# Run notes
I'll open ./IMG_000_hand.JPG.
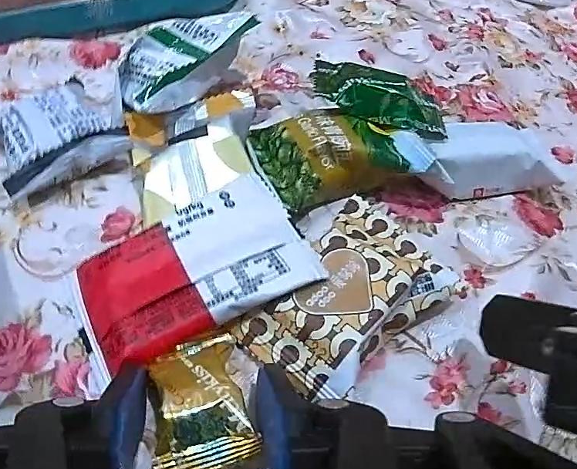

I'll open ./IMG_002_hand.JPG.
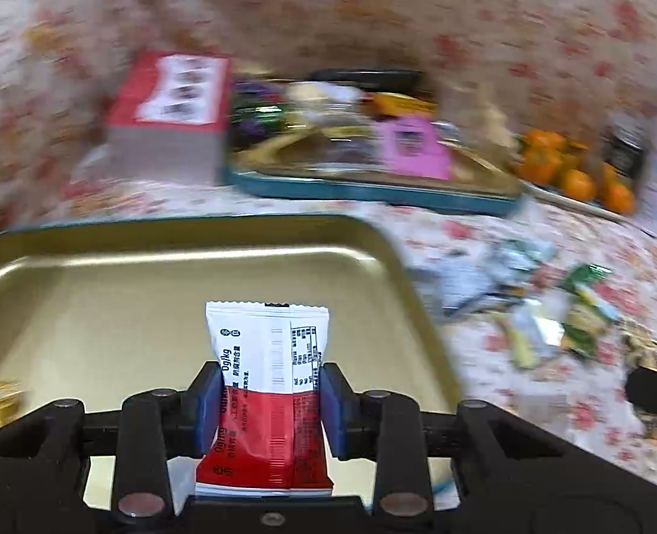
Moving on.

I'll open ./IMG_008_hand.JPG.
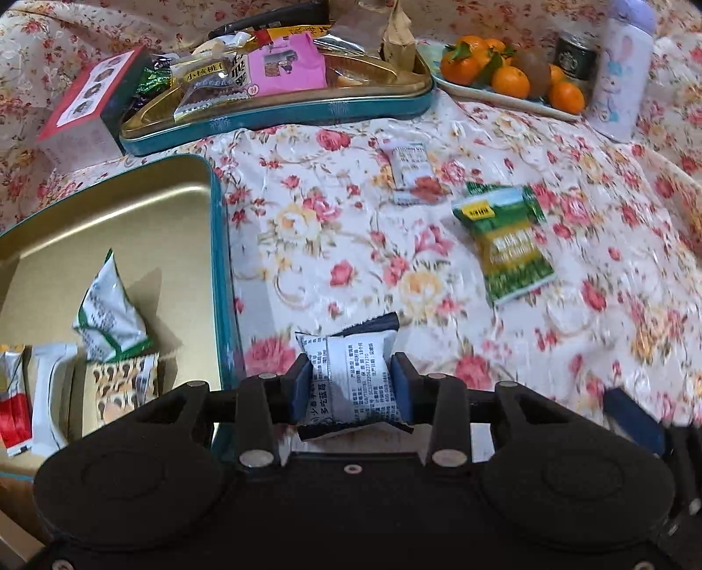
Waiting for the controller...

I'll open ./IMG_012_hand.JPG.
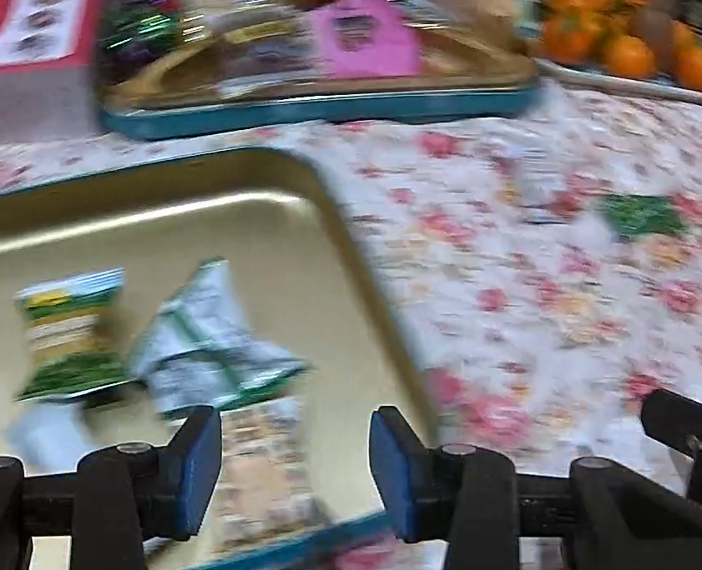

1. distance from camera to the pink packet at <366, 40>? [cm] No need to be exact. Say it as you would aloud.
Thirty-nine centimetres.
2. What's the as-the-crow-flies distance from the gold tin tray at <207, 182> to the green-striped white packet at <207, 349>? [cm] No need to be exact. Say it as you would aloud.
Twelve centimetres.
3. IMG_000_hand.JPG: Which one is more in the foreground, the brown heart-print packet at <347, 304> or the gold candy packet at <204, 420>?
The gold candy packet.
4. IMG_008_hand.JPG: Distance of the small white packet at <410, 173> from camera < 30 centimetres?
Yes.
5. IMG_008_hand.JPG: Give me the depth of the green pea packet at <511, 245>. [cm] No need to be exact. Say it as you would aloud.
Seventeen centimetres.
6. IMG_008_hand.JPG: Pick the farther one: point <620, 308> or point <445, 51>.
Point <445, 51>.
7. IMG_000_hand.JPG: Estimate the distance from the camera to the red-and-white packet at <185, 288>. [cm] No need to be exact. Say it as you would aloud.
Seventeen centimetres.
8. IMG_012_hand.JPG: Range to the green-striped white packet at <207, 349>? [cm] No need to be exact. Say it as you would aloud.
Twenty-four centimetres.
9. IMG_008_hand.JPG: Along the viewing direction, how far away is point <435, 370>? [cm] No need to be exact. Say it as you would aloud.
Seventeen centimetres.
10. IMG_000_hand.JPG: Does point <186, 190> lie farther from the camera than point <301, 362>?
Yes.
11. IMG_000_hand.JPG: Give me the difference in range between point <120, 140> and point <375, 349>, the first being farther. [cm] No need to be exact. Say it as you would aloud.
Three centimetres.
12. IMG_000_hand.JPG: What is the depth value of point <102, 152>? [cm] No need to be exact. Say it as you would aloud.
Twenty-one centimetres.
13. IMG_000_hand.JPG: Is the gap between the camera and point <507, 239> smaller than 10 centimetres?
No.
